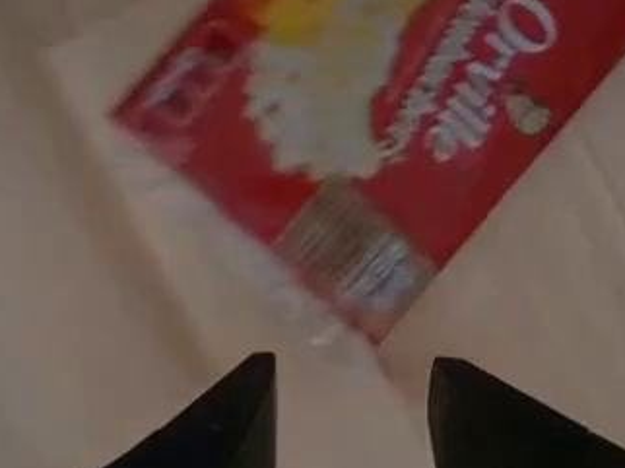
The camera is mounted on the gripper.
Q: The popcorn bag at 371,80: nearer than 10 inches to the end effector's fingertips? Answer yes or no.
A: yes
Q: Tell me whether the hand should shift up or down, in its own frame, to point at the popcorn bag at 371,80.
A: up
